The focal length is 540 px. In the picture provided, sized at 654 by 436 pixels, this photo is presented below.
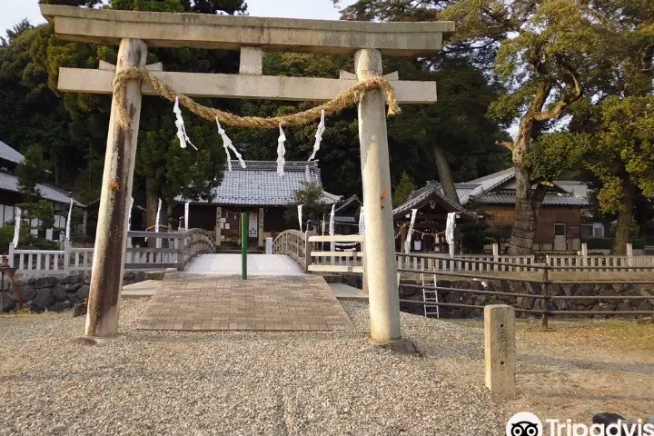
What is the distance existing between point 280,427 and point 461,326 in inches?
239

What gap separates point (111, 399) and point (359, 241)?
7.60m

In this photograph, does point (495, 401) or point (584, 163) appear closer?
point (495, 401)

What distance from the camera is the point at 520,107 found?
25.5 m

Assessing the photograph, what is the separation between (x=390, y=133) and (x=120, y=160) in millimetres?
28161

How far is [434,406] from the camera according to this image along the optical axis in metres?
4.75

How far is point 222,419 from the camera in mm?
4289

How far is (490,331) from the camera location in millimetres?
5141

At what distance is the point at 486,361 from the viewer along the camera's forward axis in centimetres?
529

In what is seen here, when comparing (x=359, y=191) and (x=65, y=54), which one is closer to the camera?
(x=65, y=54)

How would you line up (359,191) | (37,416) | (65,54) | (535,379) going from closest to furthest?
(37,416)
(535,379)
(65,54)
(359,191)

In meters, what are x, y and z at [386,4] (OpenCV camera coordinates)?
(3.59, -12.97, 32.37)

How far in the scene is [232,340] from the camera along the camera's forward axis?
6.77 m

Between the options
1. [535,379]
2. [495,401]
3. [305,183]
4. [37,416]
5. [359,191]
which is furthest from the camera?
[359,191]

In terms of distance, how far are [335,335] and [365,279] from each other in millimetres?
3662

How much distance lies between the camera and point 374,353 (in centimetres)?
626

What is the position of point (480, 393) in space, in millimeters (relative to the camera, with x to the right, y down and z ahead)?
(1407, 1617, 5106)

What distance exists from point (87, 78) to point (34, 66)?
1429 inches

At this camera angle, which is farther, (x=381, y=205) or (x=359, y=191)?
(x=359, y=191)

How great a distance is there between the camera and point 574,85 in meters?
24.0

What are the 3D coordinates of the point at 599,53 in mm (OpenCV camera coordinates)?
(10856, -6582, 21764)

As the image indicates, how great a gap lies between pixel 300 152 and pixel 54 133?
60.6ft

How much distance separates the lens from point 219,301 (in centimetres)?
885
